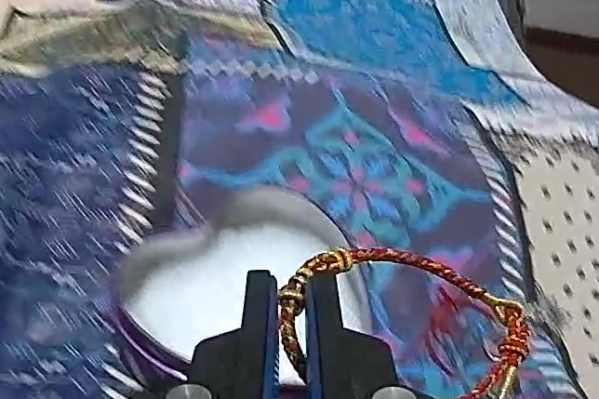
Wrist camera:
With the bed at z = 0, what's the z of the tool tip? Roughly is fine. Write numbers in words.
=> ten centimetres
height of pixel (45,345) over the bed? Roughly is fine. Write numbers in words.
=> zero centimetres
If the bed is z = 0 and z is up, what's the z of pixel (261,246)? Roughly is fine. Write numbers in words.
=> two centimetres
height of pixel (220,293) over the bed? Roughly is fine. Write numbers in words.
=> two centimetres
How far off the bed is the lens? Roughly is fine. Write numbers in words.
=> twenty-one centimetres
